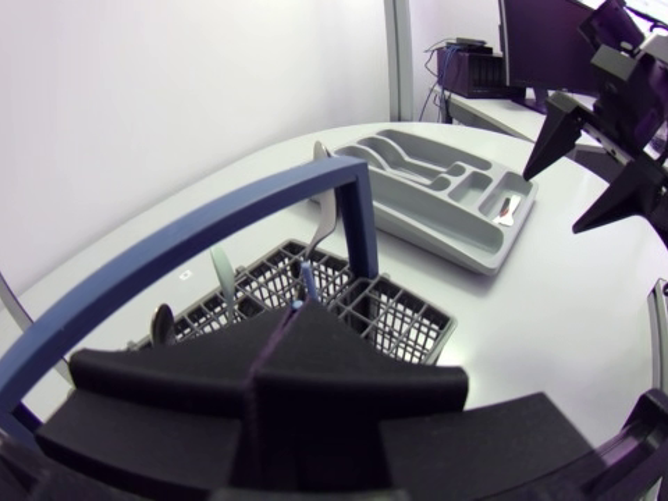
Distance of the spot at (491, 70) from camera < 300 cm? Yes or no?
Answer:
yes
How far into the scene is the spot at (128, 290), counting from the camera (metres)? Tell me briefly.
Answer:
The range from the camera to the spot at (128, 290) is 0.082 m.
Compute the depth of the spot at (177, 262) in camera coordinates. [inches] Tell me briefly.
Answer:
The spot at (177, 262) is at a depth of 3.7 in.
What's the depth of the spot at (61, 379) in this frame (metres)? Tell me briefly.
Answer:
The range from the camera to the spot at (61, 379) is 0.257 m.
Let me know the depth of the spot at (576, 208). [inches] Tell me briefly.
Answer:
In this image, the depth of the spot at (576, 208) is roughly 18.4 in.
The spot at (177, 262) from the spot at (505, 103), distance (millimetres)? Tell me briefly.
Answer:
A string stretched from the spot at (177, 262) to the spot at (505, 103) would measure 1413 mm.
